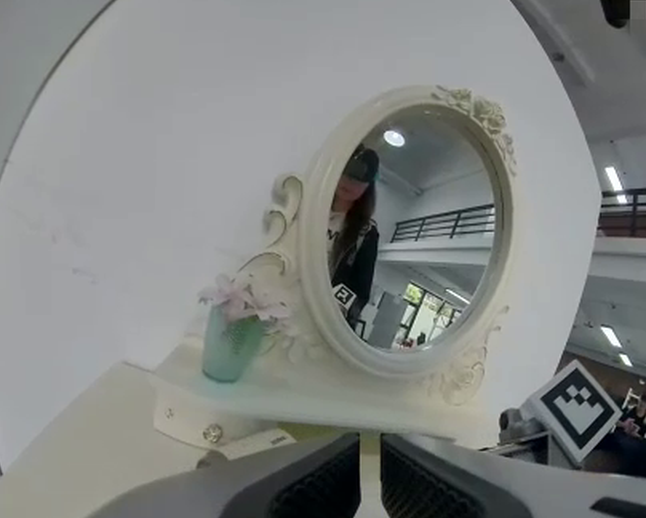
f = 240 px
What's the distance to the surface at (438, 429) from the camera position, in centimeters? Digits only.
36.7
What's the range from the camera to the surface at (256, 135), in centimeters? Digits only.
40.5
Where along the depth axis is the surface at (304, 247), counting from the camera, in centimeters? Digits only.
40.5
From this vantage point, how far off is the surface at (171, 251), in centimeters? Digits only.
38.8
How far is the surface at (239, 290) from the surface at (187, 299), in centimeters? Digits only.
14.9
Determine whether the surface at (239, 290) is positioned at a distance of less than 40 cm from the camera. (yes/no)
yes
